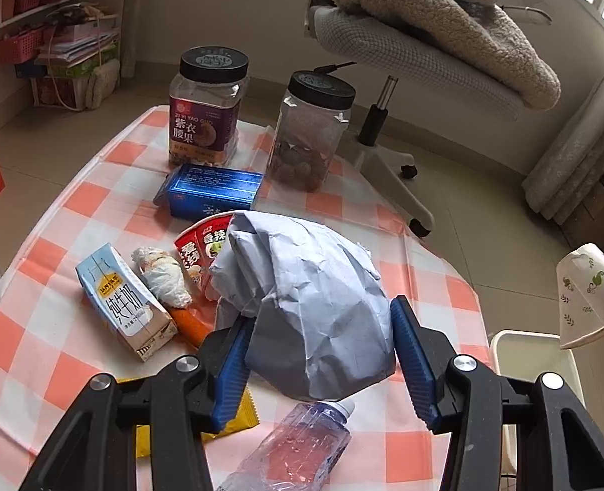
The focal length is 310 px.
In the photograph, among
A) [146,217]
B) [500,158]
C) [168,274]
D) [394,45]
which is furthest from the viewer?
[500,158]

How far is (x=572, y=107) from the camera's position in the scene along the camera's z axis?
3.189 feet

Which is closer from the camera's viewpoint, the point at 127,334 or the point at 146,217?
the point at 127,334

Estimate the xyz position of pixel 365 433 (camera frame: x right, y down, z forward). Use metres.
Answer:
(0.058, 0.185, 0.257)

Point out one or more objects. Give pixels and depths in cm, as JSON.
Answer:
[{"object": "bottle", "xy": [282, 463], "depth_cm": 22.4}, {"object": "blue box", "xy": [213, 190], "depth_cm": 35.4}, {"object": "milk carton", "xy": [125, 303], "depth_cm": 25.0}, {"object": "crumpled paper wad", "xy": [312, 298], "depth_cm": 9.9}, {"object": "checked table", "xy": [82, 208], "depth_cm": 33.9}]

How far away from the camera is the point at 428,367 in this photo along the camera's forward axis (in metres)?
0.076

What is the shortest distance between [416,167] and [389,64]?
0.835 metres

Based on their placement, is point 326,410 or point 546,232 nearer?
point 326,410

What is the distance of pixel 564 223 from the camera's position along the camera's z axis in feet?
3.986

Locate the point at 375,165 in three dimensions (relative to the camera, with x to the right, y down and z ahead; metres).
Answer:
(0.205, -0.223, 0.831)

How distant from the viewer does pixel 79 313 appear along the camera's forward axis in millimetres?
258

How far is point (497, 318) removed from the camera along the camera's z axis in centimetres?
75.1

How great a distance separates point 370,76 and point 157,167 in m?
1.044

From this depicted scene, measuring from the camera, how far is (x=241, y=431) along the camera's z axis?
0.236 metres

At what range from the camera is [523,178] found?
4.320ft

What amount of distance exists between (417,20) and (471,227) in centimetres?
81.3

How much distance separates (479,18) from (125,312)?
2.546 ft

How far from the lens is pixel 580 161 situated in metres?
0.916
